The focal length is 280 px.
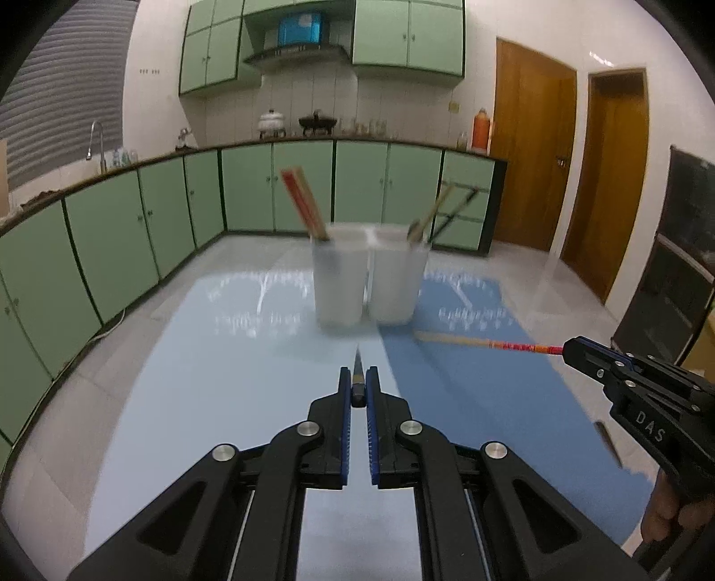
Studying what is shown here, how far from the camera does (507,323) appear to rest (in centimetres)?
40.6

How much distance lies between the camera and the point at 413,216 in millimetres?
1836

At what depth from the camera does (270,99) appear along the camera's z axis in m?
1.863

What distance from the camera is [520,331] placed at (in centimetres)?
38.8

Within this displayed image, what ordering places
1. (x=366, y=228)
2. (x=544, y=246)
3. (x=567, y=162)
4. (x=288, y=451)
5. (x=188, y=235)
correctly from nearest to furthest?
(x=288, y=451), (x=366, y=228), (x=188, y=235), (x=567, y=162), (x=544, y=246)

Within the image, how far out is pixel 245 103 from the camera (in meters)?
1.885

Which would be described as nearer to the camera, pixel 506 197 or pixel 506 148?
pixel 506 148

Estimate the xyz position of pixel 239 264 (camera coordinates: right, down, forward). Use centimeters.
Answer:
(-76.2, -25.7, 164.4)

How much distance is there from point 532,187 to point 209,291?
2.661m

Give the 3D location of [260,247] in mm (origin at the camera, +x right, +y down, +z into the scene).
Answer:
(-710, -410, 1881)

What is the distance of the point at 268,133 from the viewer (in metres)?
1.787

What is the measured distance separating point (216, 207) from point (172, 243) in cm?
59.9

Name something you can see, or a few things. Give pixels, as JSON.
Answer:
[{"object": "range hood", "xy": [297, 53]}]

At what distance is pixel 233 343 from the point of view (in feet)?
1.099

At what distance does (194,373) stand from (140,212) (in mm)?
1387

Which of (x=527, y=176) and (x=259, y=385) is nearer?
(x=259, y=385)

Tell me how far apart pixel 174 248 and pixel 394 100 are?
2020 mm

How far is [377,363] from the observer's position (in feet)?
1.069
